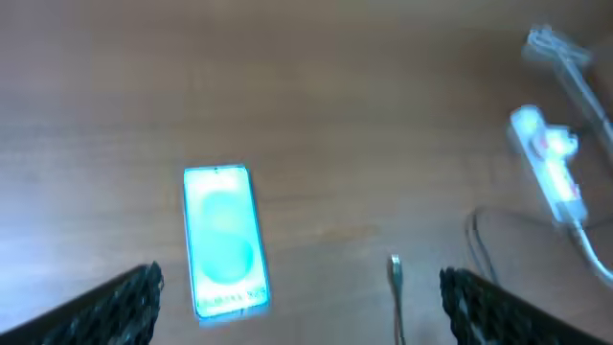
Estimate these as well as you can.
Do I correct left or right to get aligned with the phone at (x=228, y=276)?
Left
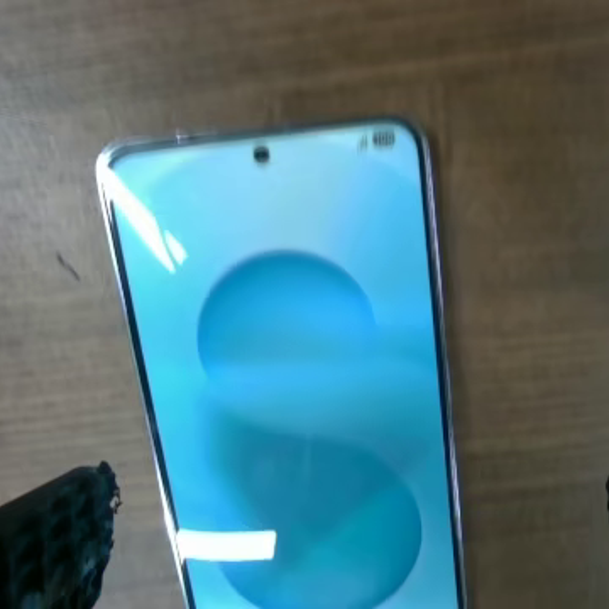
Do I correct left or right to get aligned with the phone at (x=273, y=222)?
Left
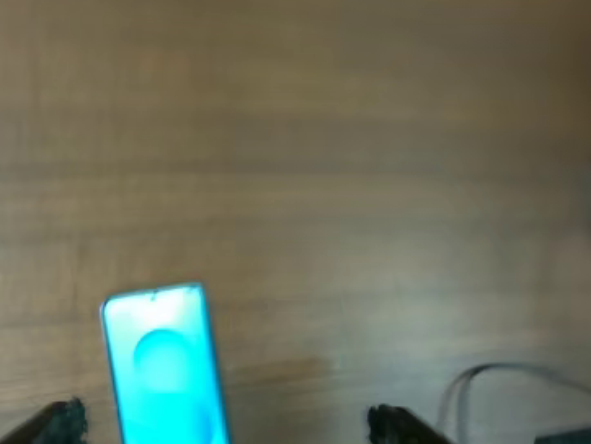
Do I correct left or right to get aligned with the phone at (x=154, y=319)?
Left
